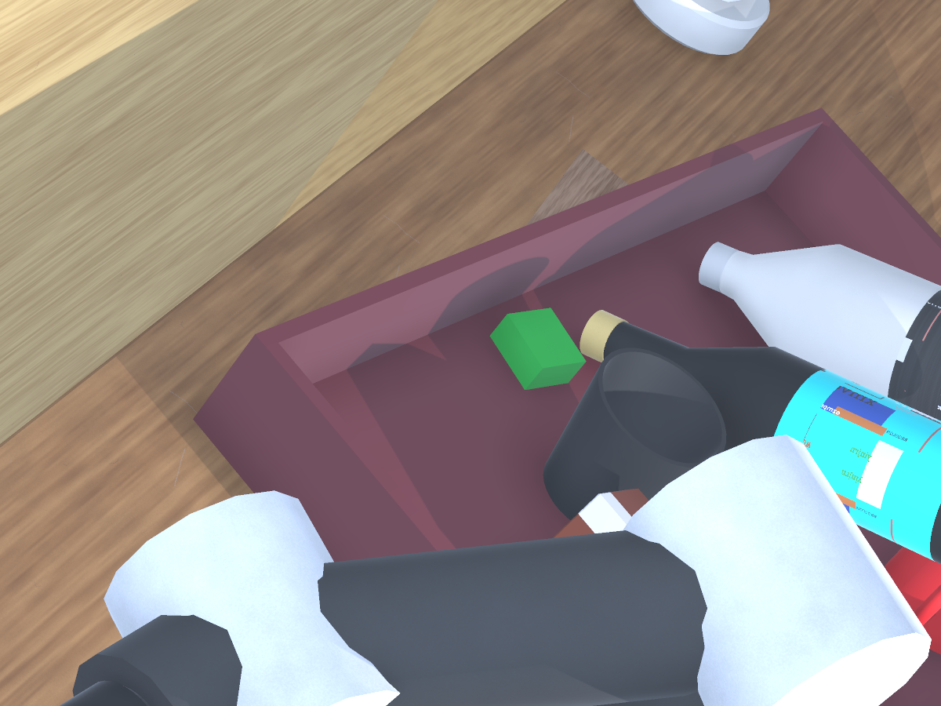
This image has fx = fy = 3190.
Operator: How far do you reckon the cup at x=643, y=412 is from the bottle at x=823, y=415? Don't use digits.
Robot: eleven centimetres
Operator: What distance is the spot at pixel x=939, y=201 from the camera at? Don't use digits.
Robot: two hundred thirty-two centimetres
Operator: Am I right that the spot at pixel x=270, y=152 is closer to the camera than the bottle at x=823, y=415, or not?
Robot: no
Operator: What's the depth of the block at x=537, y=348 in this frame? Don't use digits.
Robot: one hundred ninety-two centimetres
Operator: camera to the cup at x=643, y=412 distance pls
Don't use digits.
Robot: one hundred eighty-nine centimetres
